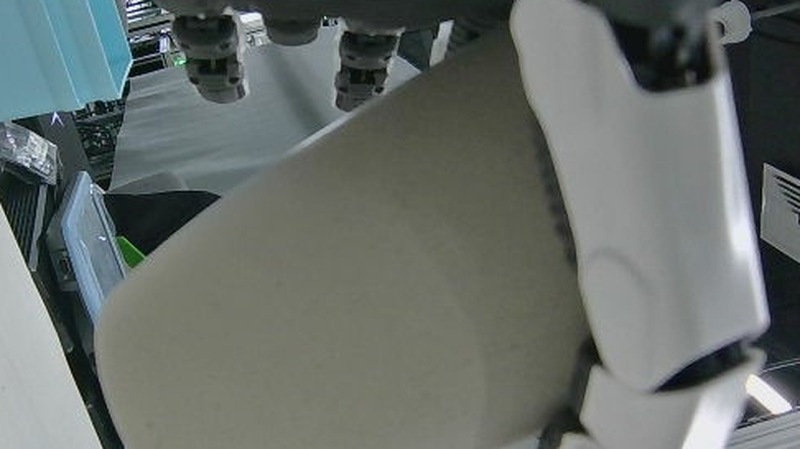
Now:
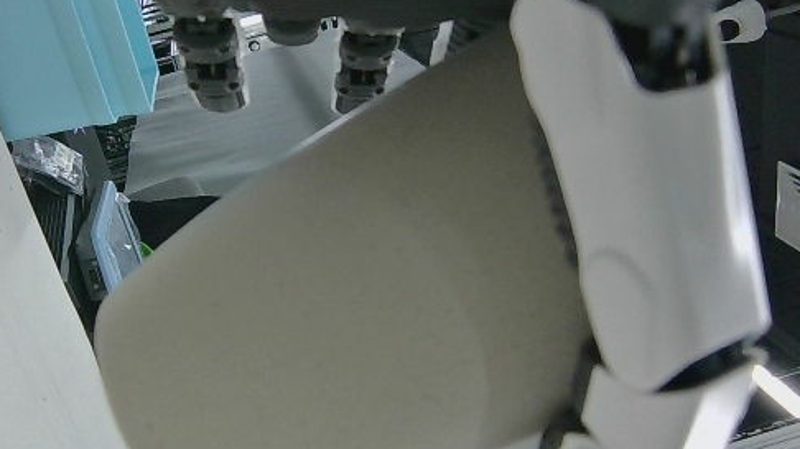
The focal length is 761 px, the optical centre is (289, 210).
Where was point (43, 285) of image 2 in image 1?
[6, 272]
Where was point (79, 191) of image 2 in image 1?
[52, 181]
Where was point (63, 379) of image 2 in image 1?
[25, 368]
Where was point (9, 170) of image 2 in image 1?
out of view
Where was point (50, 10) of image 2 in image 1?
out of view
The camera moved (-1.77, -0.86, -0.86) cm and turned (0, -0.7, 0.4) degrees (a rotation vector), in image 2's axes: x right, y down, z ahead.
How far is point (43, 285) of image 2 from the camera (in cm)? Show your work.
Same point in image 1: (6, 272)
Lens distortion: small
Without the rotation = (6, 272) rotated by (0, 0.7, -0.4) degrees = (17, 274)
Parallax in x = 17 - 43 = -26 px
Pixels from centre = 17 - 289 = -272 px
Depth = (focal length * move right - pixels from centre * move ahead) / parallax = (761 * (-1.77) - (-272) * (-0.86)) / (-26) = (-1346.97 - 233.92) / (-26) = -1580.89 / (-26) = 60.8 cm
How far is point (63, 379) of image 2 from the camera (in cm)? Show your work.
Same point in image 1: (25, 368)
Lens distortion: small
Without the rotation = (25, 368) rotated by (0, 0.7, -0.4) degrees = (36, 369)
Parallax in x = 36 - 63 = -27 px
Pixels from centre = 36 - 289 = -253 px
Depth = (focal length * move right - pixels from centre * move ahead) / parallax = (761 * (-1.77) - (-253) * (-0.86)) / (-27) = (-1346.97 - 217.58) / (-27) = -1564.55 / (-27) = 57.9 cm
